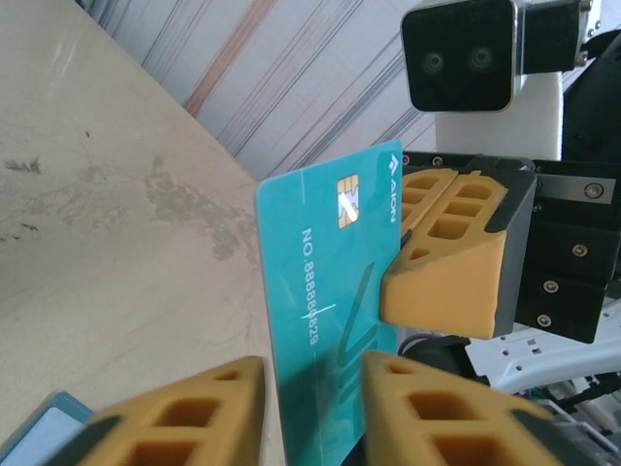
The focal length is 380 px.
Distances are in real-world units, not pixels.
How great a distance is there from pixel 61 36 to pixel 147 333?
0.463 m

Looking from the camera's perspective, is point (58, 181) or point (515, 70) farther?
point (58, 181)

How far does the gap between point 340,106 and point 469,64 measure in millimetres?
525

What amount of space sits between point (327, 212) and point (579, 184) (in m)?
0.115

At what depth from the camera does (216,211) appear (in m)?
0.528

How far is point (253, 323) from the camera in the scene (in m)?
0.443

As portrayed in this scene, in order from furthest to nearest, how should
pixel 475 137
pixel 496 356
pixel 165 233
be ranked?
pixel 165 233 → pixel 496 356 → pixel 475 137

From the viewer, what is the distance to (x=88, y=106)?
0.482m

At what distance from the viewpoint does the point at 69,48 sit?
52.9 centimetres

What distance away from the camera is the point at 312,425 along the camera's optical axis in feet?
0.313

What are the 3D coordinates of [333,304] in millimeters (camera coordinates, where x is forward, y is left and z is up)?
(92, -6, -18)

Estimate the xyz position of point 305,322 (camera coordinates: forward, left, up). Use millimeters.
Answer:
(86, 0, -21)

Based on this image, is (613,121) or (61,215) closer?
(613,121)

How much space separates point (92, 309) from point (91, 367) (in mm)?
52

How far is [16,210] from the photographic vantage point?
0.333 metres

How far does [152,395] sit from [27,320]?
0.936ft

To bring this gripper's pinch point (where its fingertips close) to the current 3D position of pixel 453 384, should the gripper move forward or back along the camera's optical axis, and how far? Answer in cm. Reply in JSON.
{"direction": "back", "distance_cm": 2.2}

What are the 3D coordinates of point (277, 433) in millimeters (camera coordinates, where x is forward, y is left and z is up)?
(375, 29, -202)

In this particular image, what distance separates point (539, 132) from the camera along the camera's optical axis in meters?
0.151

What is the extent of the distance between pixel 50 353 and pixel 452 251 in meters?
0.305

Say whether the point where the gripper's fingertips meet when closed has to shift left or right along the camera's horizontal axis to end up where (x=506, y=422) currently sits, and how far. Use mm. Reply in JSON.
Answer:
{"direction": "right", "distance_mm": 30}

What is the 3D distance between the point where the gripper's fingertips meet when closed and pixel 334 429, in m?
0.023

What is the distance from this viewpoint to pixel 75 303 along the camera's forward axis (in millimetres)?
318

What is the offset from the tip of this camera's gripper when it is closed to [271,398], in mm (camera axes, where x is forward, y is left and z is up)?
(303, 38, -142)

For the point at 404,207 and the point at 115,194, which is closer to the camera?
the point at 404,207

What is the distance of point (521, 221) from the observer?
0.120 metres

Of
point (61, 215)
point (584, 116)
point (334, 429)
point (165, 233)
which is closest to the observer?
point (334, 429)
